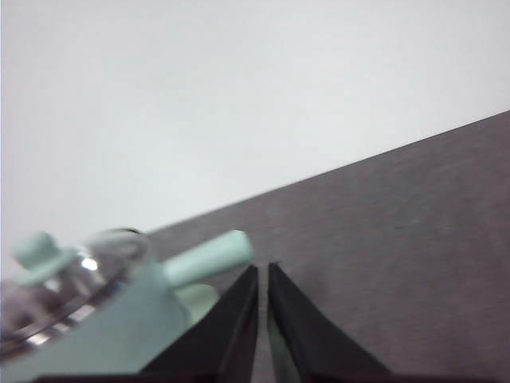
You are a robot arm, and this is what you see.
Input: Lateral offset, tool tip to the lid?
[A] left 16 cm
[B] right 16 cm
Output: A
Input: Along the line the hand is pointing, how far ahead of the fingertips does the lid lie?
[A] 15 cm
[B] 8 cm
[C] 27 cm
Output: A
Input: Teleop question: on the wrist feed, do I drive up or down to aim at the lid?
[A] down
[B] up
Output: A
